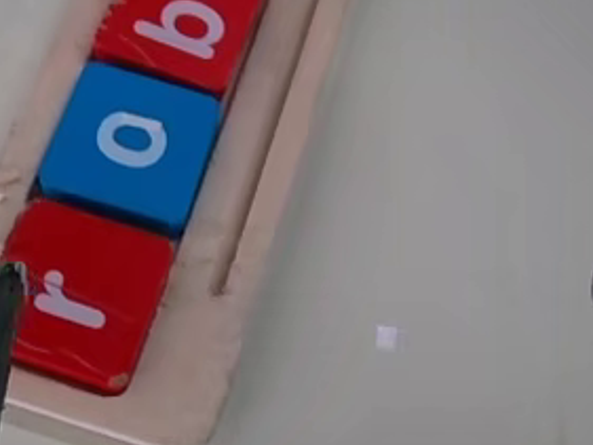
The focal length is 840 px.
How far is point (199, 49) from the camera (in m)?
0.184
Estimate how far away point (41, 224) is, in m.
0.164
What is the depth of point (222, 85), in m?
0.182
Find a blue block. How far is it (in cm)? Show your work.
Location: (131, 144)
Endpoints: (59, 123), (204, 170)
Apparent size = √((204 - 59)² + (170 - 123)²) = 152 px
Physical size ≈ 3.2 cm
Distance = focal length × physical size / apparent size = 840 × 3.2 / 152 = 17.7 cm
